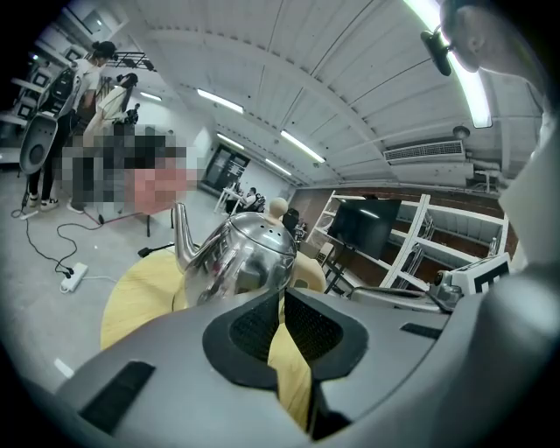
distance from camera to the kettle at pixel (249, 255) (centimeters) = 12.4
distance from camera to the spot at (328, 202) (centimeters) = 301.9
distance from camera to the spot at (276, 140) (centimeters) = 378.2
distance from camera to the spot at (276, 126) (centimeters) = 312.3
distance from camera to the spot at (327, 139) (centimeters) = 265.6
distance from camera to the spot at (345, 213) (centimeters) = 209.2
